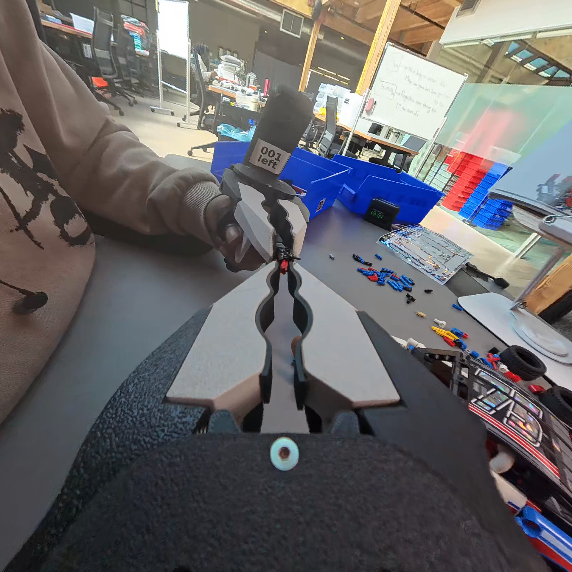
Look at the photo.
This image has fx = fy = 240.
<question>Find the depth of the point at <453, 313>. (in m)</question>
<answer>Approximately 0.398 meters.</answer>
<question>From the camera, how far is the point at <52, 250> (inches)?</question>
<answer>8.5 inches.</answer>
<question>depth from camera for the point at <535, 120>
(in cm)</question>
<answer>Somewhere near 343.0 centimeters.</answer>
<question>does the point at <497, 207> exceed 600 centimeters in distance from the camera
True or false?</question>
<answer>false</answer>
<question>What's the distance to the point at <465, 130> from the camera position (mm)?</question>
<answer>4336 millimeters.</answer>
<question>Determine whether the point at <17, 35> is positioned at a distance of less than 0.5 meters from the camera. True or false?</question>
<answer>true</answer>
